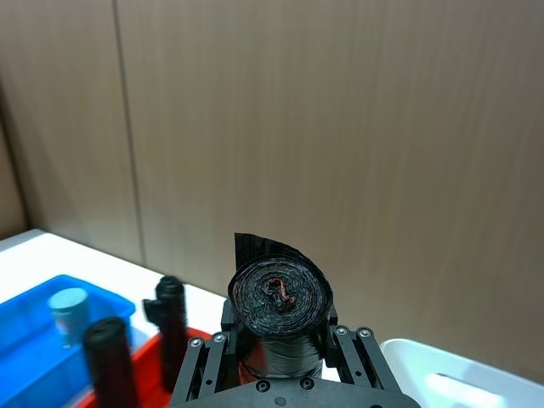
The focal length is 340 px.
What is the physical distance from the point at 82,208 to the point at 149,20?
0.44 meters

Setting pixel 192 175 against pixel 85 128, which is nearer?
pixel 192 175

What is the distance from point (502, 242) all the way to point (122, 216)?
0.66 meters

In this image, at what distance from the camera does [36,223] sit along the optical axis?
2.810 feet

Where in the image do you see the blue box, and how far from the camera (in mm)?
[34, 341], 510 mm

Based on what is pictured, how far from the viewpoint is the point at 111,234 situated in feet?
2.41

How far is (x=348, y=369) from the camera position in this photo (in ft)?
0.40

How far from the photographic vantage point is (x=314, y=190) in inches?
19.17

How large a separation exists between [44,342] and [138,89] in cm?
43.3

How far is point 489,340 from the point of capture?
1.448 ft

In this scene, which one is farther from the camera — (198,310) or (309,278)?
(198,310)

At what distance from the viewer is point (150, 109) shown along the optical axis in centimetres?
57.6

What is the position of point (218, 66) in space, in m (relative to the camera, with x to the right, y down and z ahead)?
(-0.076, -0.204, 0.493)

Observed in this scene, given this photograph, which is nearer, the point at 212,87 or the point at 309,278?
the point at 309,278

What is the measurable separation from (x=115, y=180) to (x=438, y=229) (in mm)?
589

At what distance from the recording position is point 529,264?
1.281 ft

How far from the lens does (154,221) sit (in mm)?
662

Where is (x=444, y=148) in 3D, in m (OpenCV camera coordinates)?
(0.205, -0.066, 0.393)
